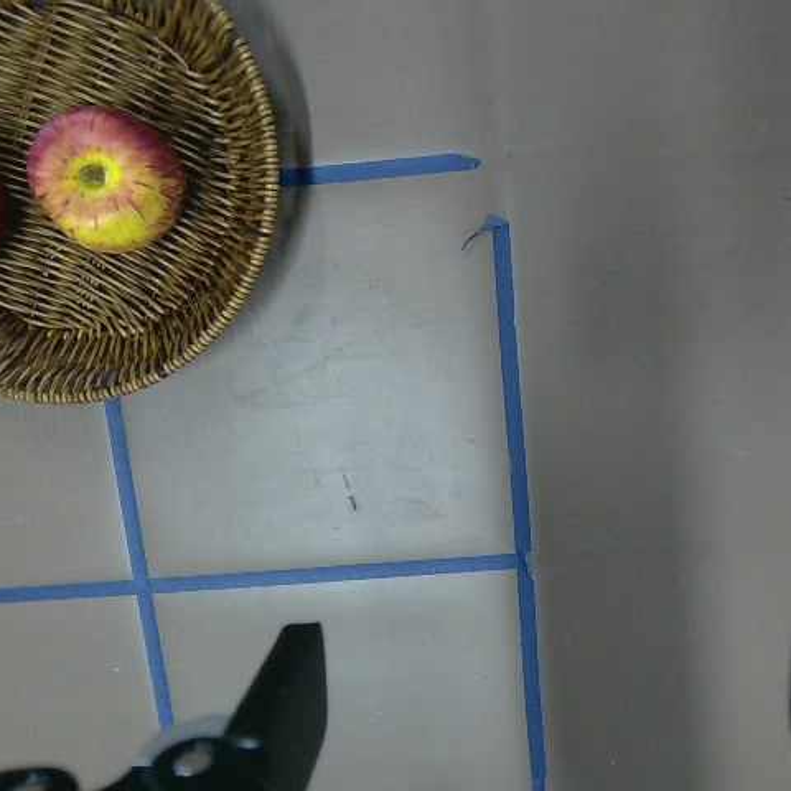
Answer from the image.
grip width for the streaky apple @ (106, 177): 65 mm
